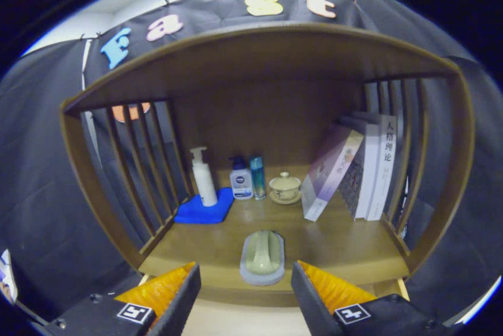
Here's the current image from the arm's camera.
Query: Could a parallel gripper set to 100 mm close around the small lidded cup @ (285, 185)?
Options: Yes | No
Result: Yes
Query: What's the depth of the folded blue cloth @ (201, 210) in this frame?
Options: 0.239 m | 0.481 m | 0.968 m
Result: 0.481 m
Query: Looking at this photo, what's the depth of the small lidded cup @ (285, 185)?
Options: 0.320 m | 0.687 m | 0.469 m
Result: 0.469 m
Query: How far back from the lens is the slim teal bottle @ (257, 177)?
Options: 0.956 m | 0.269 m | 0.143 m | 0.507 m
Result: 0.507 m
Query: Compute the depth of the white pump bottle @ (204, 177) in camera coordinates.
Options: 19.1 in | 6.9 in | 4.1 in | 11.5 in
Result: 19.1 in
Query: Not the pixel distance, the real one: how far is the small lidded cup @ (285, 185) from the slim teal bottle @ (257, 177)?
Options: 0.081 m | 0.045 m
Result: 0.081 m
